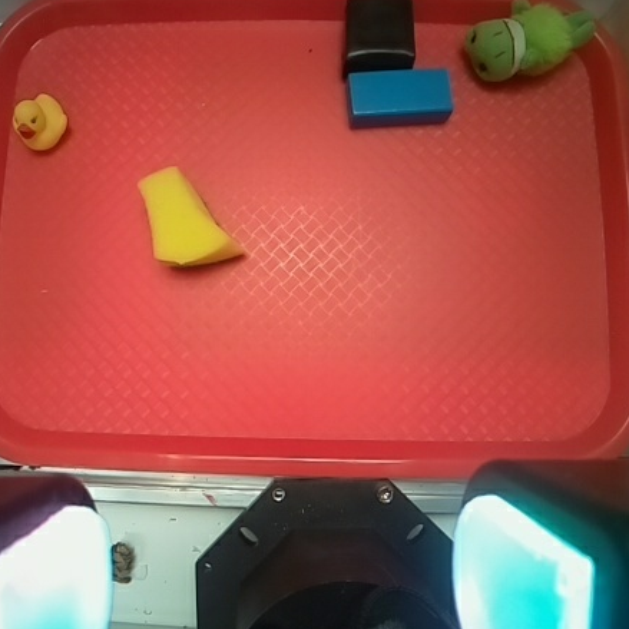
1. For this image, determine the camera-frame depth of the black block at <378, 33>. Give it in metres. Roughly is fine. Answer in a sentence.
The distance between the lens and the black block at <378, 33> is 0.28 m.
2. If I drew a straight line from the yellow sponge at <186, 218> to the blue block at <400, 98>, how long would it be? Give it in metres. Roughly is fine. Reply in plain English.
Straight-line distance, the yellow sponge at <186, 218> to the blue block at <400, 98>: 0.15 m.
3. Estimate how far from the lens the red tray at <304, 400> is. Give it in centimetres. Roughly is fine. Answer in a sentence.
Looking through the camera, the red tray at <304, 400> is about 28 cm away.
